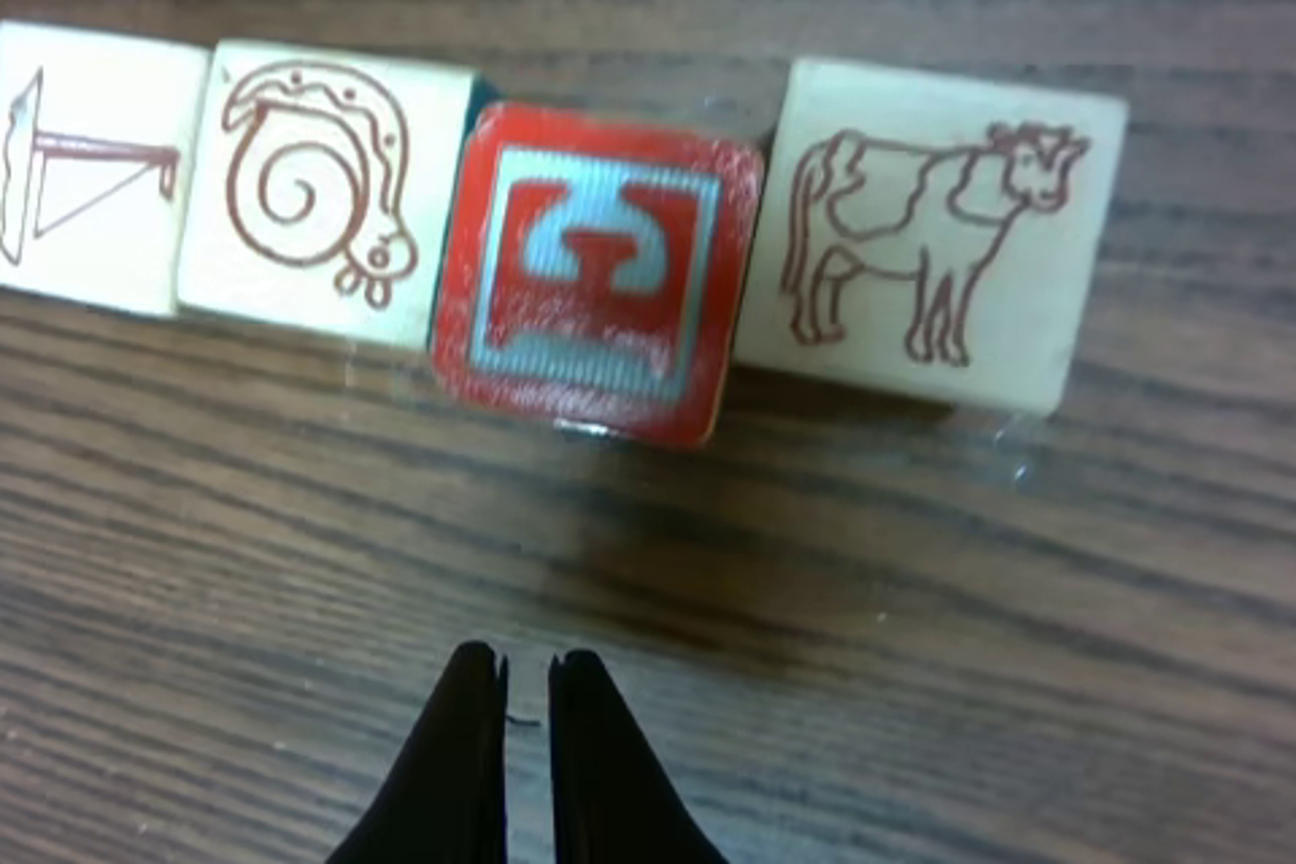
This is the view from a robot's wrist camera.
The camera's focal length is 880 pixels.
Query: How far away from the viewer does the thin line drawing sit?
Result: About 9.8cm from the camera.
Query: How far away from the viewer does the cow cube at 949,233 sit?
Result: About 8.0cm from the camera.
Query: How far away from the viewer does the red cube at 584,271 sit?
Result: About 8.7cm from the camera.
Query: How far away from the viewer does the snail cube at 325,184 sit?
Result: About 9.2cm from the camera.
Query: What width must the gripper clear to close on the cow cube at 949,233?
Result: I'd say 3.0cm.
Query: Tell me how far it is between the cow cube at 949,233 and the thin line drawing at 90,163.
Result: Somewhere around 9.1cm.
